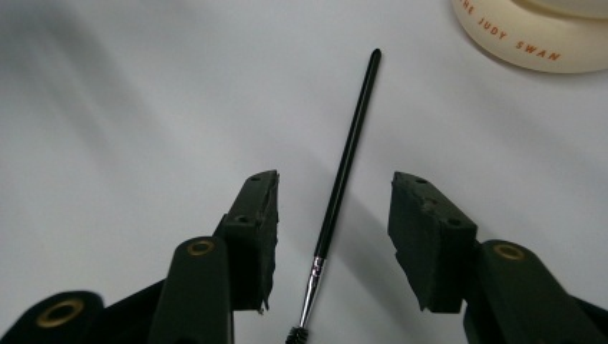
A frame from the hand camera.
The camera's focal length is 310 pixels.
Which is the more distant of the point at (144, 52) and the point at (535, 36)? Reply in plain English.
That would be the point at (144, 52).

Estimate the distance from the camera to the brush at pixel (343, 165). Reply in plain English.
Its depth is about 149 millimetres.

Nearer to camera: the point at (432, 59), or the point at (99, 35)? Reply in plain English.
It's the point at (432, 59).

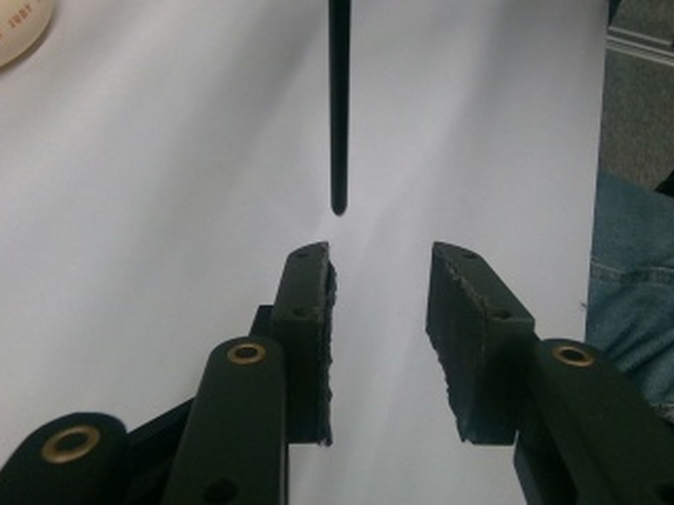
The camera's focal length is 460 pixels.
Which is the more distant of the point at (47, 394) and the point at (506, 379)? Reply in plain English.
That would be the point at (47, 394).

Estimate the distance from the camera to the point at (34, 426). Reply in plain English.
Its depth is about 158 millimetres.

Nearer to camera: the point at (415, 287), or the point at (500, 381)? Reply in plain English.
It's the point at (500, 381).

